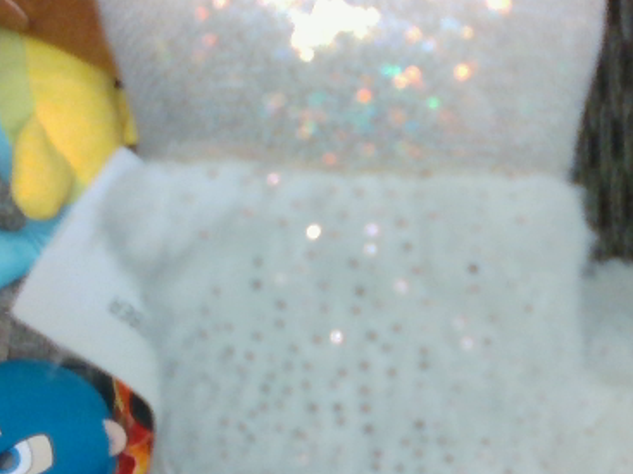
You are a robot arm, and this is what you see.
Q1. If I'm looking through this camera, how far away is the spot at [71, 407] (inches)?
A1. ~19.0 inches

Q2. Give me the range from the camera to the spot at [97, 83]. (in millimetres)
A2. ~514 millimetres

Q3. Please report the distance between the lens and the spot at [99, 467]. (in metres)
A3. ~0.484 metres

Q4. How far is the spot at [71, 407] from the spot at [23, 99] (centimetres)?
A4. ~14.6 centimetres

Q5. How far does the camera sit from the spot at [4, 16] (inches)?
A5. ~19.2 inches

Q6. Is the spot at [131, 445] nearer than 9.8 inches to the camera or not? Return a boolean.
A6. false

